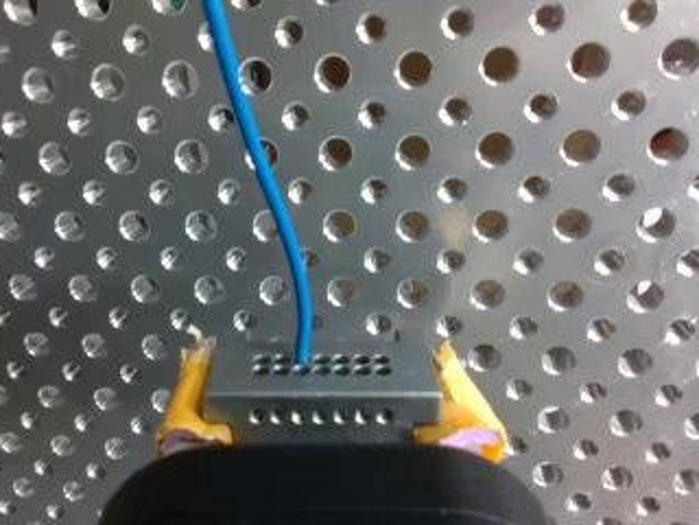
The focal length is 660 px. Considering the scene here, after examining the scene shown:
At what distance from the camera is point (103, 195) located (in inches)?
7.33

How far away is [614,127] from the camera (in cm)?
16.5

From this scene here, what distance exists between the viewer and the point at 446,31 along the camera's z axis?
16.1cm

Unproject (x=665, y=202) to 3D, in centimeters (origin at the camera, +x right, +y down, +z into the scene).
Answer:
(7.9, -1.5, 17.1)

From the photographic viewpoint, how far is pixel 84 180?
18.5cm

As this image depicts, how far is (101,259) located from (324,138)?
0.078 metres

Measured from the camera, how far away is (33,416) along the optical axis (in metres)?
0.220

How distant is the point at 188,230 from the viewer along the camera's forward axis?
0.188 metres

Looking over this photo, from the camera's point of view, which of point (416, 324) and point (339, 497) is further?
point (416, 324)

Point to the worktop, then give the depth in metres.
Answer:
(553,219), 0.175 metres

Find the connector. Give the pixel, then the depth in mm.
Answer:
(322, 386), 115 mm

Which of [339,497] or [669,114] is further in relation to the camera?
[669,114]

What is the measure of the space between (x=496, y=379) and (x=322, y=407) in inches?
3.73

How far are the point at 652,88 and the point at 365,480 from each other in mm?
127

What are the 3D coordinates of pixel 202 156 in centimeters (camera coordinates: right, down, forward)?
(-4.1, -2.9, 18.0)

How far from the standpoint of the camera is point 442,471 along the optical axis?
80 millimetres

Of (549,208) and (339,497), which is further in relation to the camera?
(549,208)

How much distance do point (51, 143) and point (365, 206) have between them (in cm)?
9.0

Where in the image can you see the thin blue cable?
(289, 235)

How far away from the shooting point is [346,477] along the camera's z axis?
0.257 ft
